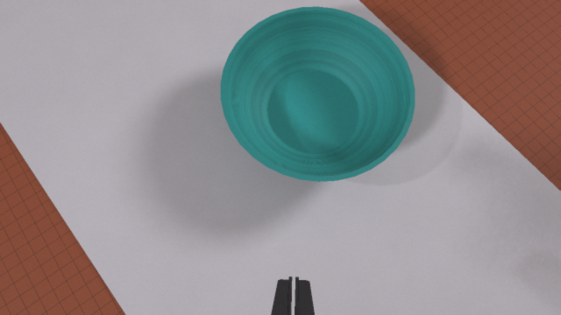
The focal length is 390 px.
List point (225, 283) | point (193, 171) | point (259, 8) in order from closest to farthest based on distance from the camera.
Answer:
1. point (225, 283)
2. point (193, 171)
3. point (259, 8)

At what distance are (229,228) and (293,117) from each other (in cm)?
8.2

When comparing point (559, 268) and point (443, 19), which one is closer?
point (559, 268)

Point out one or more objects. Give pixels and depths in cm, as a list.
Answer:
- bowl (317, 94): 25.9 cm

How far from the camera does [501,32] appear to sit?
28.2 cm

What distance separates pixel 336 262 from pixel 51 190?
181 mm

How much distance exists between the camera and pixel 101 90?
0.26m

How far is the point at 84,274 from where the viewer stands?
22.5 cm

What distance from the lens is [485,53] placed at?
27.6 centimetres

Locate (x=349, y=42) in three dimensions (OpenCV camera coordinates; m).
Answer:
(0.045, -0.075, 0.252)

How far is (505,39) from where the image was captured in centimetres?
28.0

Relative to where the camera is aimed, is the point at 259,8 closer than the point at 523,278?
No

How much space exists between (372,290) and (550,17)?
24.2 cm

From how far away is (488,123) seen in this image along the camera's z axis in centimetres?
25.9

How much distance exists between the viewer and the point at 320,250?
0.757 ft

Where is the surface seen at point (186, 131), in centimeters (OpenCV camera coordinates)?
(-6.2, -1.7, 25.3)

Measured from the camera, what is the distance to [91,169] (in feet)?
0.80

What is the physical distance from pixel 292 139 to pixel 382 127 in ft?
0.19
